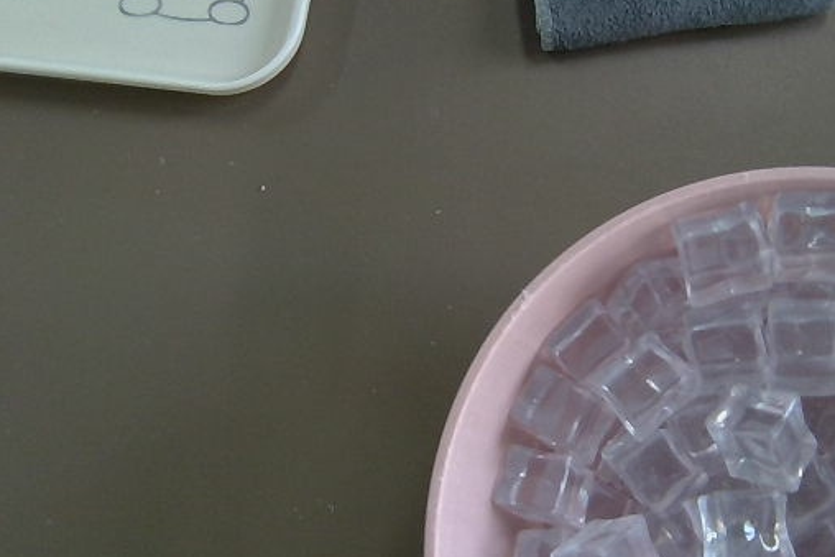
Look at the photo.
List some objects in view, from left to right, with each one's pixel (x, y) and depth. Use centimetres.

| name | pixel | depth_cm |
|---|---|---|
| clear plastic ice cube | [533, 485] | 24.0 |
| clear plastic ice cube | [561, 414] | 23.9 |
| clear plastic ice cube | [587, 336] | 23.8 |
| clear plastic ice cube | [643, 382] | 23.4 |
| clear plastic ice cube | [653, 470] | 23.3 |
| clear plastic ice cube | [724, 255] | 21.8 |
| clear plastic ice cube | [725, 342] | 22.8 |
| clear plastic ice cube | [763, 437] | 22.5 |

